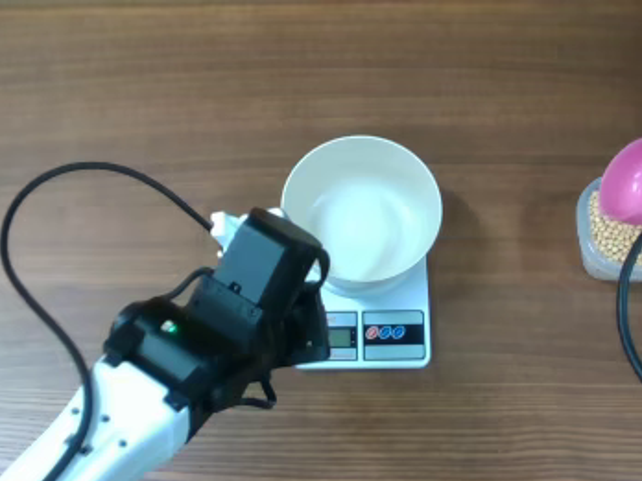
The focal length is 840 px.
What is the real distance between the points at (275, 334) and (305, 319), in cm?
5.2
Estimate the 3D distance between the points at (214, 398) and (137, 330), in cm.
6.3
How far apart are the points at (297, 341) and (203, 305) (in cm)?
13.3
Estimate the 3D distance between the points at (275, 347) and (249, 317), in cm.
7.9
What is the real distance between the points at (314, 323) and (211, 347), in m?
0.172
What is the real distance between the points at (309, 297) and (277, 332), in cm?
5.3
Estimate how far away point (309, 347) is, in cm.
67.9
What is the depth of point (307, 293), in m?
0.674
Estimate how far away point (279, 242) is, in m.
0.545
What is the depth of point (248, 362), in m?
0.545
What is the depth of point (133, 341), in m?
0.509
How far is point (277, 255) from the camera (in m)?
0.546
